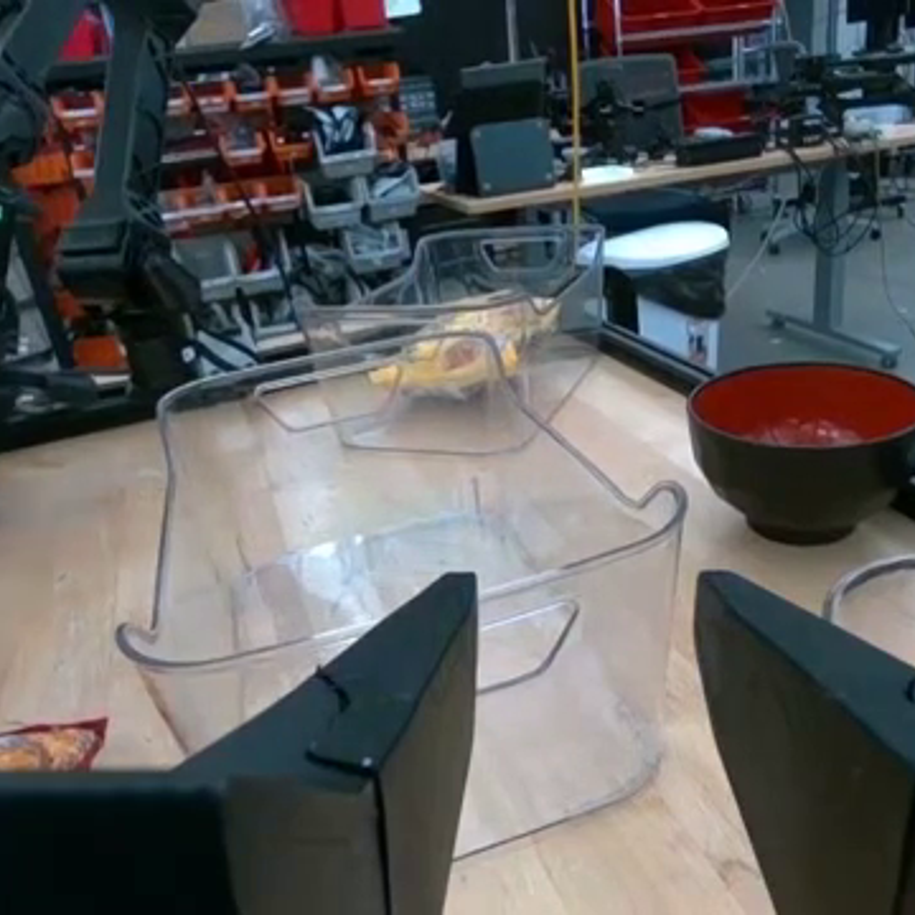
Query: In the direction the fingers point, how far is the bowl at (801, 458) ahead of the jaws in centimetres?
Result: 24.9 cm ahead.
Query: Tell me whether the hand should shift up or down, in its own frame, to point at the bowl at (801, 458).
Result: Move down.
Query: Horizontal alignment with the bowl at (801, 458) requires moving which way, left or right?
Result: I'm going with right.
